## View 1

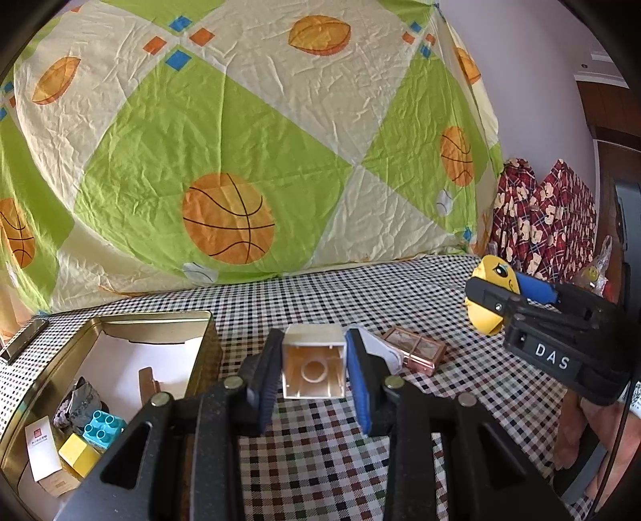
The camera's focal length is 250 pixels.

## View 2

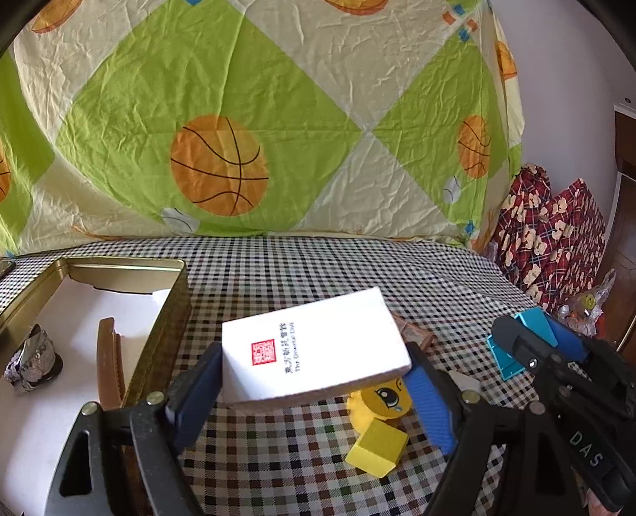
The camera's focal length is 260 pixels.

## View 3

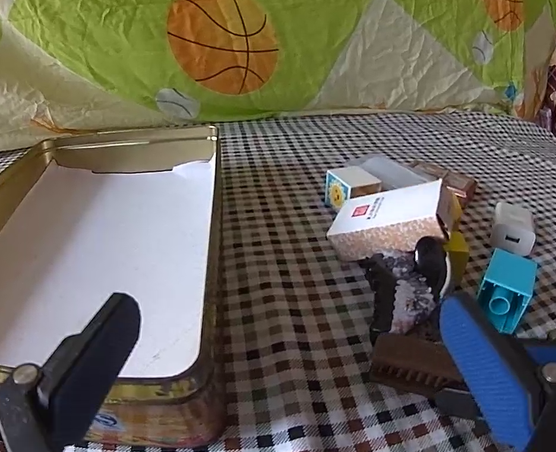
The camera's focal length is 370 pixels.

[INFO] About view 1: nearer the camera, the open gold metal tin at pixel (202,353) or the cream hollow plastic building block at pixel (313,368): The cream hollow plastic building block
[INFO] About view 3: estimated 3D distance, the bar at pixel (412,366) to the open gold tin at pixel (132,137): 322 millimeters
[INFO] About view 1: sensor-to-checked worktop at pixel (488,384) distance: 186 millimeters
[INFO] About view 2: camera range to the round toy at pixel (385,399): 145 millimeters
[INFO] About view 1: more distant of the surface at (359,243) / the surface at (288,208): The surface at (359,243)
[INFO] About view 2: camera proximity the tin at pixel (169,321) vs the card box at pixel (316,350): The card box
